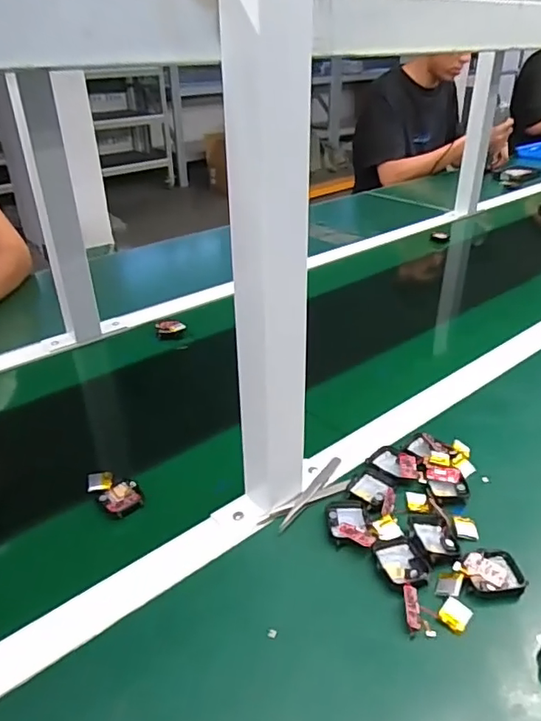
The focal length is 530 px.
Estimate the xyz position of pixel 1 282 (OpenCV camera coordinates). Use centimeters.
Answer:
(-44.2, -12.8, 87.9)

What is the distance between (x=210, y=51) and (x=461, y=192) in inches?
40.89

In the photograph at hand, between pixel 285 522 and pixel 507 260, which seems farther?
pixel 507 260

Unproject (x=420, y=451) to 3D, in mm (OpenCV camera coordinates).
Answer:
(151, 91, 537)

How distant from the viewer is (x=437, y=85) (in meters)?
1.641

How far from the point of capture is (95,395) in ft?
2.725

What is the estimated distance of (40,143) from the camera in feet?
2.078

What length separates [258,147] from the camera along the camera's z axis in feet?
1.081

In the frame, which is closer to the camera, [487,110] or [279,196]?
[279,196]

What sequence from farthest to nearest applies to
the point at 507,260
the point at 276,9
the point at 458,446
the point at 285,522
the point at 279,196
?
the point at 507,260 → the point at 458,446 → the point at 285,522 → the point at 279,196 → the point at 276,9

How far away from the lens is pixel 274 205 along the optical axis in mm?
350

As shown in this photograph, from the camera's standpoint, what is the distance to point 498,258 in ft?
8.048

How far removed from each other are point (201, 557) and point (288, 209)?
11.45 inches

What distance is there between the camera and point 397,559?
1.431 ft

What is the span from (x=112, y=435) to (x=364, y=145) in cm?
126.3

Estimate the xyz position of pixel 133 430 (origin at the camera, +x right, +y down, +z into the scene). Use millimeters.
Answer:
(-232, 119, 909)

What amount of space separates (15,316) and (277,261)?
735 millimetres

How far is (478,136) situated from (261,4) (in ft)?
3.372

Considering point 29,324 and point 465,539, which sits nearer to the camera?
point 465,539

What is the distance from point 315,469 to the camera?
0.534m

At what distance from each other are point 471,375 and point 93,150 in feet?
7.453

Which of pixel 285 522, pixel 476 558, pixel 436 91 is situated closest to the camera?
pixel 476 558

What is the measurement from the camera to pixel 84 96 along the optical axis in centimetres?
232.0
